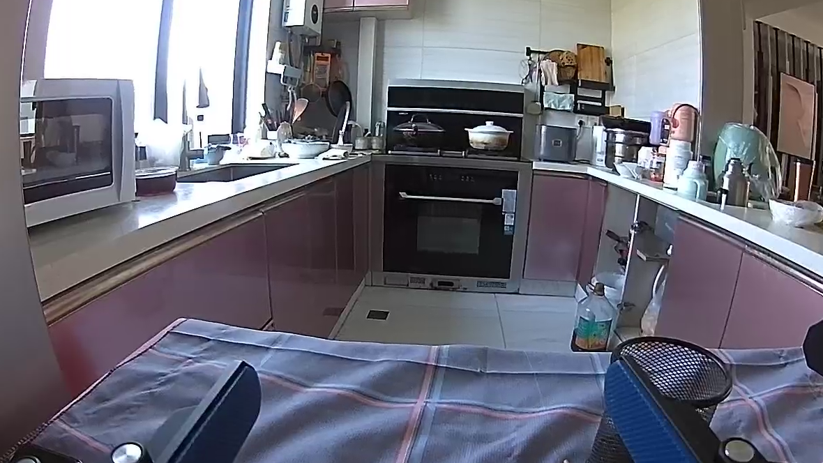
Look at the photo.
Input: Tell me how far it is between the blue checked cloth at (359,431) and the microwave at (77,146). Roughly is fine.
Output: Estimated: 68 centimeters.
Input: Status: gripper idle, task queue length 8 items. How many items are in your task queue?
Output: There are 8 items in my task queue.
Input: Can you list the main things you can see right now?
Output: I can see a microwave, a sink, an oven with pots on the stove above it, pinkish-purple cabinets, a plastic bottle on the floor, a black mesh holder and a checked cloth.
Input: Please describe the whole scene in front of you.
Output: I'm looking into a U-shaped kitchen with pinkish-purple cabinets and light countertops, with a stove and oven at the back. The counters on both sides hold appliances, bottles and dishes, and light comes in from a window on the left. Closest to me is a checked cloth, with a black mesh holder on the right and my blue and black gripper jaws at the bottom.
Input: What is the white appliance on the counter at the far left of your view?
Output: It is a microwave.
